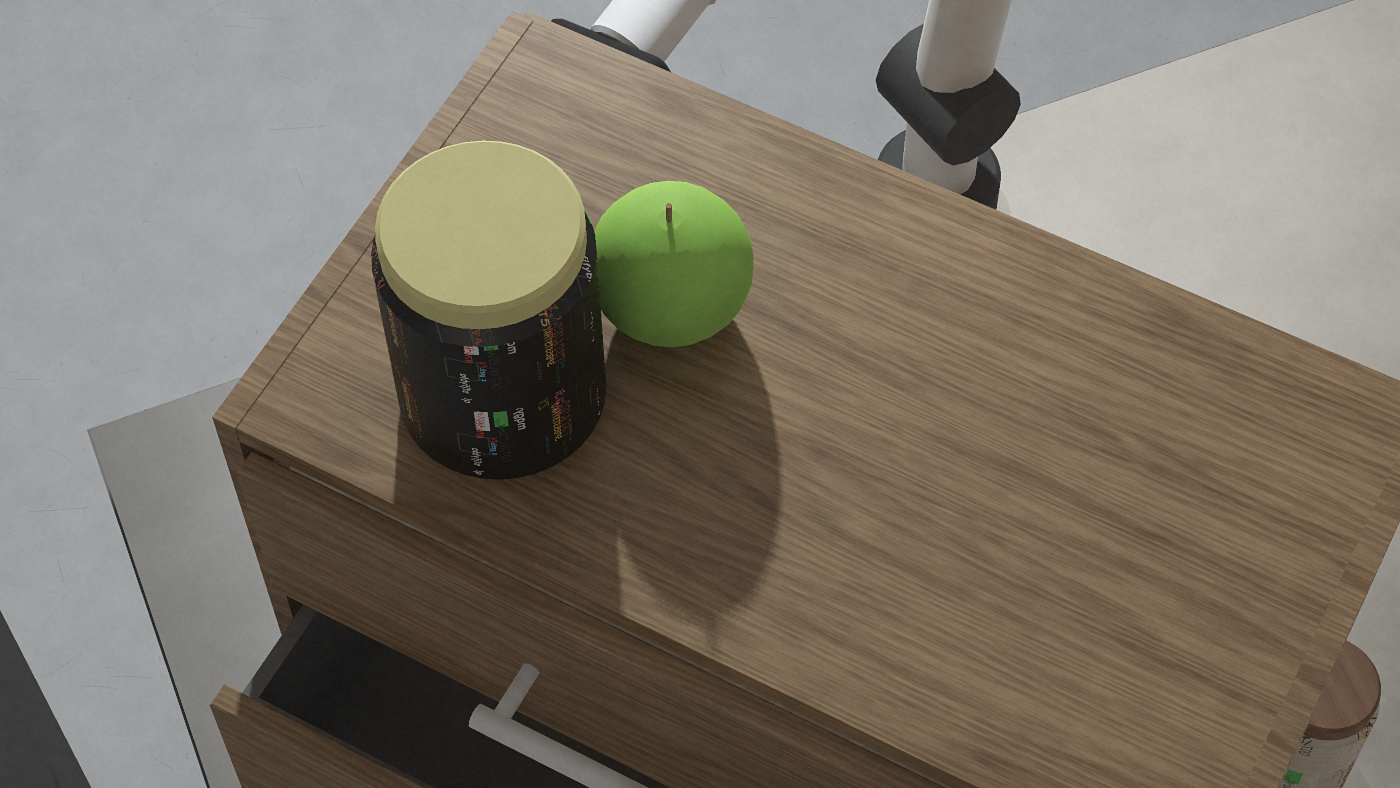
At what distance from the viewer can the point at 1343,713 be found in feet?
5.287

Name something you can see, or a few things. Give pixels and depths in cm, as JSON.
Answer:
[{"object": "jar", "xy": [491, 309], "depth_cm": 100.3}]

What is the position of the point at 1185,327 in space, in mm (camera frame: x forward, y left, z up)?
(1147, -209, 29)

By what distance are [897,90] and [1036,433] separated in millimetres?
758

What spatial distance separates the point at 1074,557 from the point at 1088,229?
2.912ft

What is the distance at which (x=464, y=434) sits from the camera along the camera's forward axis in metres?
1.075

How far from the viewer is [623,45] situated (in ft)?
5.309

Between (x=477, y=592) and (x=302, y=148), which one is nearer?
(x=477, y=592)

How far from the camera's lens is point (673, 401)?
1.130m

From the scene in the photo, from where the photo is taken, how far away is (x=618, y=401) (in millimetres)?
1130

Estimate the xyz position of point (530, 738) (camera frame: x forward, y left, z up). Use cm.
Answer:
(111.7, 7.1, -14.5)

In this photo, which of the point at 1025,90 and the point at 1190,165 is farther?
the point at 1025,90

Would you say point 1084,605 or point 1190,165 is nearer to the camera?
point 1084,605

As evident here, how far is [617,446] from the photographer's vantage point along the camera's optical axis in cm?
111.8

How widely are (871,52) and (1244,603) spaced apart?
80.83 inches

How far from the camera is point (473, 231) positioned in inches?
40.15

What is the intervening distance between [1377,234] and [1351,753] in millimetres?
465

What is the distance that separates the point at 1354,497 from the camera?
3.619 ft
